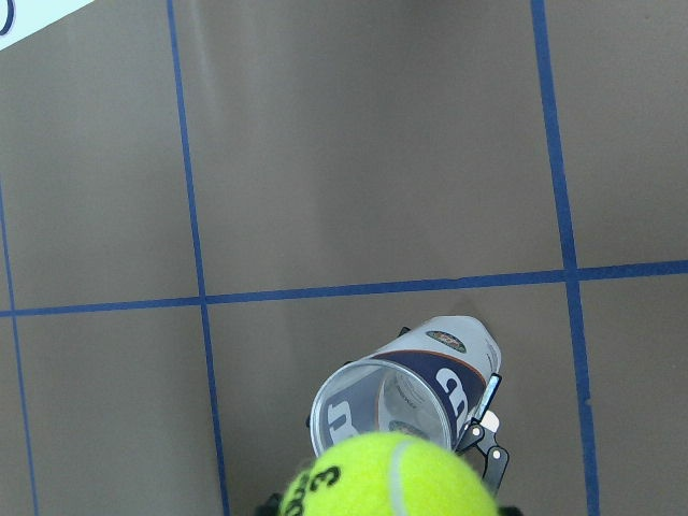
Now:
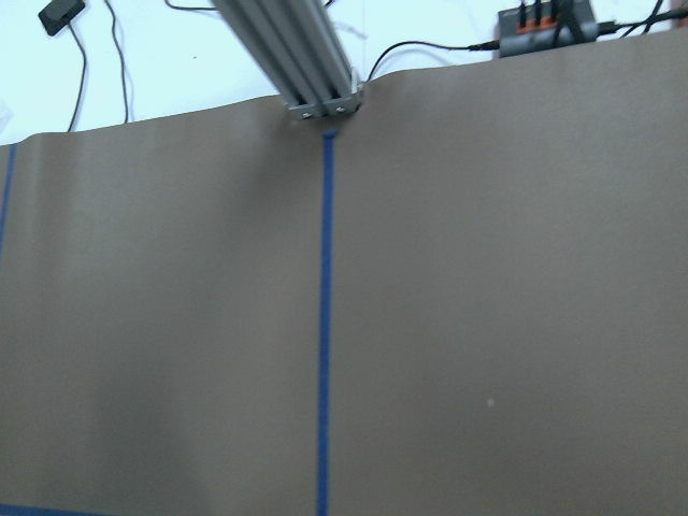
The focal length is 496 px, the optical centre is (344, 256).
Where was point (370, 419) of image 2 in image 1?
out of view
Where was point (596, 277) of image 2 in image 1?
out of view
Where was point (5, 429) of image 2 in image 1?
[318, 203]
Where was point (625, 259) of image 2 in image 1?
out of view
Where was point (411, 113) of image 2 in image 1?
out of view
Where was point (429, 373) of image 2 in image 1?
out of view
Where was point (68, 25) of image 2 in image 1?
out of view
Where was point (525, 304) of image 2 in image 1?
out of view
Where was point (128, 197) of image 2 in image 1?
out of view
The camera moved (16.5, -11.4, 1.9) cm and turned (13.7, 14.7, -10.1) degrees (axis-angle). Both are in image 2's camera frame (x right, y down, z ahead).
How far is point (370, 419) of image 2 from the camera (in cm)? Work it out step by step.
In image 1: out of view, so can't triangulate
Estimated depth ≈ 39.8 cm
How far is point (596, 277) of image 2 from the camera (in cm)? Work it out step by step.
In image 1: out of view, so can't triangulate
Estimated depth ≈ 38.5 cm
